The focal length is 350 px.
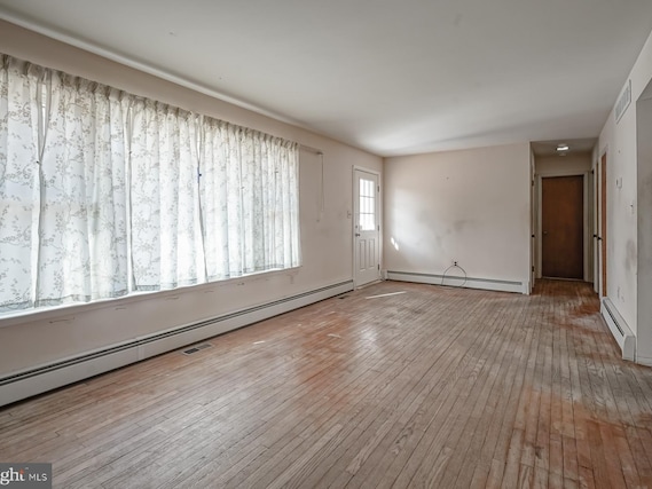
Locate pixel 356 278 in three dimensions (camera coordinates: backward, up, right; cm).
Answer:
(-636, -63, 58)

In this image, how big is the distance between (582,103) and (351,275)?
404cm

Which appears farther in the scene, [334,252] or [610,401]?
[334,252]

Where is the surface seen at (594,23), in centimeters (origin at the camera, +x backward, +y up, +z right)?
(-231, 152, 184)

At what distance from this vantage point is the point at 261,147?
4280mm

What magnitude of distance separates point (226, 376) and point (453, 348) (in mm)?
2074

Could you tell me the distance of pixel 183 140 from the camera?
3426 millimetres

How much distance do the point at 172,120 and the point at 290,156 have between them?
1.71m

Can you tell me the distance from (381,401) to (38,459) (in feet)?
6.33

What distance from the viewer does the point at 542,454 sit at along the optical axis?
5.81 feet

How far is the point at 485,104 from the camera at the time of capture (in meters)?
3.92

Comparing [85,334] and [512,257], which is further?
[512,257]

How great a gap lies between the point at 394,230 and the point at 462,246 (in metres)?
1.40

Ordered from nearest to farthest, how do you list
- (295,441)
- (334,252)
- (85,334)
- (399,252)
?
(295,441), (85,334), (334,252), (399,252)

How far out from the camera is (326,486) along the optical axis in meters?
1.60

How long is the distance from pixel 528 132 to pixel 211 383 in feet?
17.5

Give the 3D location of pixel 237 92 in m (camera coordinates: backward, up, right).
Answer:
(-3.65, 1.58, -0.91)

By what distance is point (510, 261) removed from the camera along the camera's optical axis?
5.89m

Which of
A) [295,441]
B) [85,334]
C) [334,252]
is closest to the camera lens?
[295,441]

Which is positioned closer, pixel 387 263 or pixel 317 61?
pixel 317 61

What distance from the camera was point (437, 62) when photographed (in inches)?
114

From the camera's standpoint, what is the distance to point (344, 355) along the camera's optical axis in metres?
3.19

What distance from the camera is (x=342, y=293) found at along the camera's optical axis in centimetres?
592
